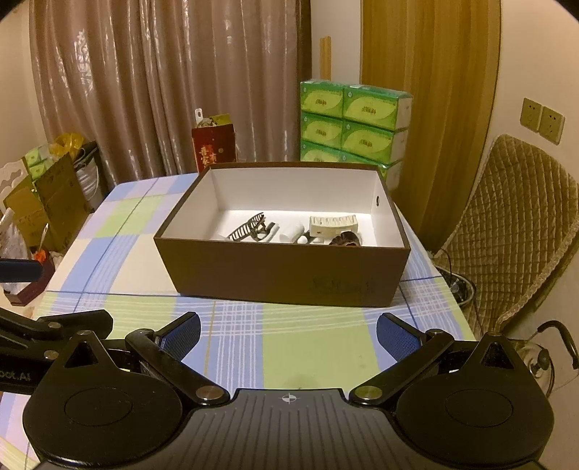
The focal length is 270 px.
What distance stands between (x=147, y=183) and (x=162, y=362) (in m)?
0.873

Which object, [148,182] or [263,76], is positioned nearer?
[148,182]

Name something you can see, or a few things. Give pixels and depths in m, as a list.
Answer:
- small white cylinder (291, 233): 0.533 m
- quilted tan chair (514, 224): 0.648 m
- cream comb-toothed clip (333, 224): 0.518 m

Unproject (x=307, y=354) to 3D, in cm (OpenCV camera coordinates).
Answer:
(2.7, 15.0, 36.7)

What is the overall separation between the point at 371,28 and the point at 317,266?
88.8cm

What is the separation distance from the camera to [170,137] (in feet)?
4.976

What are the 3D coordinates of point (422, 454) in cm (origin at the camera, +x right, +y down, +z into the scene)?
(2.5, 3.9, 3.6)

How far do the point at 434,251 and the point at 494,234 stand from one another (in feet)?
1.185

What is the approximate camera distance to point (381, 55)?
75.4 cm

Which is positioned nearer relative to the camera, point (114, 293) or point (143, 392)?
point (143, 392)

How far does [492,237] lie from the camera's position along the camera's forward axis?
29.72 inches

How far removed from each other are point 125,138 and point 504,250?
2.073 metres

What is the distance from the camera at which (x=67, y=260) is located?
1.715ft

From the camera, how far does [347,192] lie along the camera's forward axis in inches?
23.00

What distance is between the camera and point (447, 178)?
3.024 ft

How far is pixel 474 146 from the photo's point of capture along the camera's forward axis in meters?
0.812

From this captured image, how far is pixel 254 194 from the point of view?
61.2 cm

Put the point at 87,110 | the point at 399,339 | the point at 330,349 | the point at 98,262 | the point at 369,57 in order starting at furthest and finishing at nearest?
1. the point at 87,110
2. the point at 369,57
3. the point at 98,262
4. the point at 330,349
5. the point at 399,339
